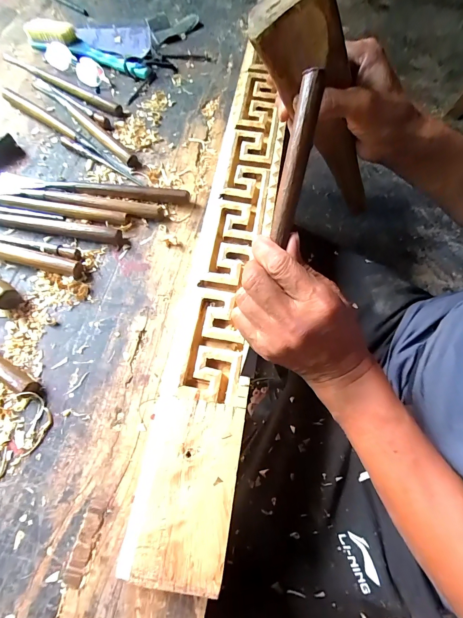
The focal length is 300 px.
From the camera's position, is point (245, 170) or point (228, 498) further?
point (245, 170)

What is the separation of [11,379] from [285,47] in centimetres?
38.9

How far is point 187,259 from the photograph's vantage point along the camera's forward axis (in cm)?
36.7

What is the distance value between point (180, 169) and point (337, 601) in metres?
0.547

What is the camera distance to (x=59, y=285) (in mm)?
349

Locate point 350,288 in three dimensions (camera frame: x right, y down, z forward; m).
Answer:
(0.181, -0.031, 0.456)

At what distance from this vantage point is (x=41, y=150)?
43.4 cm

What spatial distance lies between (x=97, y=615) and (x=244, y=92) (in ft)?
2.017

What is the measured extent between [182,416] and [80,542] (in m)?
0.136

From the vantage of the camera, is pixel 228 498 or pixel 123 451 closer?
pixel 228 498

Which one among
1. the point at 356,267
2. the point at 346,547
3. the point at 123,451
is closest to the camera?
the point at 123,451

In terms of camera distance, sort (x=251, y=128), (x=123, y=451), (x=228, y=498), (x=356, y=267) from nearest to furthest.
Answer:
(x=228, y=498) → (x=123, y=451) → (x=251, y=128) → (x=356, y=267)

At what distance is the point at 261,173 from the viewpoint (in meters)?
0.386

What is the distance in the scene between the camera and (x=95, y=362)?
318mm

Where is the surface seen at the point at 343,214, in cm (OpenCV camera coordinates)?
(36.7, -31.0, 97.8)

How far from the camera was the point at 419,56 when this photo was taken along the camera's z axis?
1.410 metres

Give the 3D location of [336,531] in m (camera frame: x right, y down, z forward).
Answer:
(0.118, 0.250, 0.336)

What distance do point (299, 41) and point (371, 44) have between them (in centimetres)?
8.5

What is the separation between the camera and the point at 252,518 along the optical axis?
35.4cm

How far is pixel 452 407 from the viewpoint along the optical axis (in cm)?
27.8

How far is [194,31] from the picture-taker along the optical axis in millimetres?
560

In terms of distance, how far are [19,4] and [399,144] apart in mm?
774
